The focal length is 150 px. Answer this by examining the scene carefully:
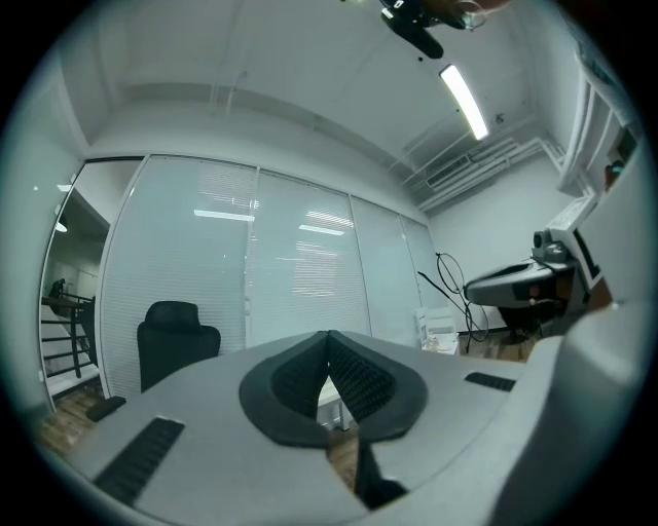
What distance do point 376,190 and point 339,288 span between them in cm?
184.2

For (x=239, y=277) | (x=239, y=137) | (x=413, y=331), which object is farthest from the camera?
(x=413, y=331)

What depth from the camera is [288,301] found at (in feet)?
3.75

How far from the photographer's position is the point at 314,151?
1870mm

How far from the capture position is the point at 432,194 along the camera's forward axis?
9.955 ft

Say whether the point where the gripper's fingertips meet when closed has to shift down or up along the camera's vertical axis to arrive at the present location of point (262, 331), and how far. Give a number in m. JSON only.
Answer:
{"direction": "down", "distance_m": 0.439}

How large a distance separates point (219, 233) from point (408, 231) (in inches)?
106.97

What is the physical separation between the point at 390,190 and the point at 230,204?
2.63 m

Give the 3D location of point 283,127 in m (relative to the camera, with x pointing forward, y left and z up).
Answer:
(1.715, 0.640, 1.853)

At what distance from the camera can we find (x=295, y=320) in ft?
3.70

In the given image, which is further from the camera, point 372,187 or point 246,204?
point 372,187

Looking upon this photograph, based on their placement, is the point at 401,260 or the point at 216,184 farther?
the point at 401,260

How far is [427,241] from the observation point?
289.2 centimetres

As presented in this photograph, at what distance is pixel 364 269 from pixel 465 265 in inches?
102.39

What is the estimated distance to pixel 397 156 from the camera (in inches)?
96.60

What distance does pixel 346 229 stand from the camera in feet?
5.65

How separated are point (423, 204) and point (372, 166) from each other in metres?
1.47

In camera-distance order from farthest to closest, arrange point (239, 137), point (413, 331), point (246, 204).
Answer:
1. point (413, 331)
2. point (239, 137)
3. point (246, 204)

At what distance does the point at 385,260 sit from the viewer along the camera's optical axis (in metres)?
1.91

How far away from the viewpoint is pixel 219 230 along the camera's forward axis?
1.01 meters

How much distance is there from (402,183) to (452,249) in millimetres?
1855

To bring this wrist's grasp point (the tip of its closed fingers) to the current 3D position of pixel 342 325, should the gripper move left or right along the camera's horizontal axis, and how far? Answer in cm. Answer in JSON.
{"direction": "right", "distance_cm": 11.3}

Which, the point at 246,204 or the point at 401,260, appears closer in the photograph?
the point at 246,204

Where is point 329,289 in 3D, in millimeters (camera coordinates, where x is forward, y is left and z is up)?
(1368, -2, -254)

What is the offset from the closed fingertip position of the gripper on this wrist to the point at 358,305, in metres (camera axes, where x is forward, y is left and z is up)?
(1.368, -0.277, -0.389)

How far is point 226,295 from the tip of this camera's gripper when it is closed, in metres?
1.09

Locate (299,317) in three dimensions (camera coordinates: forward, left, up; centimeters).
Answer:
(114.9, 23.0, -44.4)
